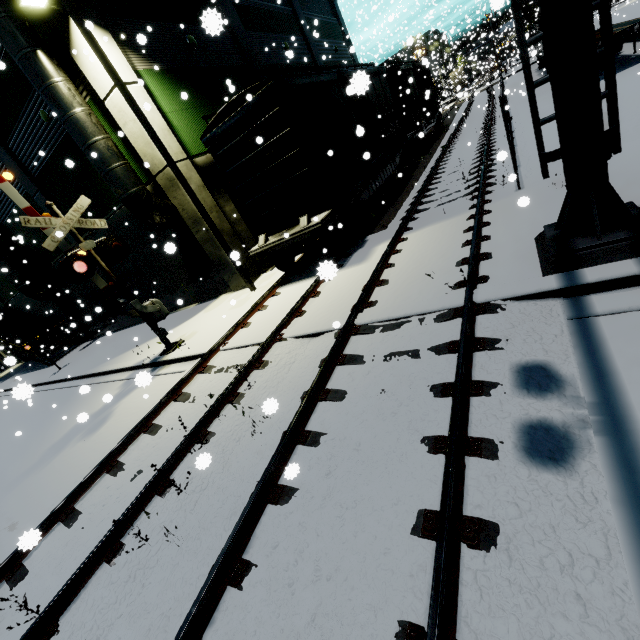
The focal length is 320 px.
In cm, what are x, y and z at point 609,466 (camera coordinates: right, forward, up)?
(237, 262, -120)

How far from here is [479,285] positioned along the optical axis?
514cm

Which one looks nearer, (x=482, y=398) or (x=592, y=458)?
(x=592, y=458)

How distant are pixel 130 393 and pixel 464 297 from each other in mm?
9754

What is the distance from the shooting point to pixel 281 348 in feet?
22.4

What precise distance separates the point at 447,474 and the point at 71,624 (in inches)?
181

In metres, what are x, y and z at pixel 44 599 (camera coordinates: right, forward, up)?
(-3.62, 4.20, -3.67)

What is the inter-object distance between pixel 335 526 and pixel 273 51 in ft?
72.6

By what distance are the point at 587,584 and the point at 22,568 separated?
7.24m

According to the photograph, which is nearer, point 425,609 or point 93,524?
point 425,609

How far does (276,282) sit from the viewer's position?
414 inches

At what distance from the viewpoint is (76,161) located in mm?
12688

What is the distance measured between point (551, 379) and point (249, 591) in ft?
11.9

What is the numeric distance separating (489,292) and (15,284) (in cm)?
2423

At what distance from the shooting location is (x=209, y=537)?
12.1 feet

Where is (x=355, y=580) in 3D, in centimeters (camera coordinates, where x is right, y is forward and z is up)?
(29, 264, -215)

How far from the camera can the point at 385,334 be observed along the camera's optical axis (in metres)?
5.39

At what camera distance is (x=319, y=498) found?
343 cm

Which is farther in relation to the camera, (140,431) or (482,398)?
(140,431)

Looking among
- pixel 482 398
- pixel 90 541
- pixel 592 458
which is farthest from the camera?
pixel 90 541

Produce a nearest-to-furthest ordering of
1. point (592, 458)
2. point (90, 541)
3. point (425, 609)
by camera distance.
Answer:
point (425, 609), point (592, 458), point (90, 541)

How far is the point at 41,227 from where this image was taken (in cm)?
834

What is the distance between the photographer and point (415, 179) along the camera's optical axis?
15273 mm
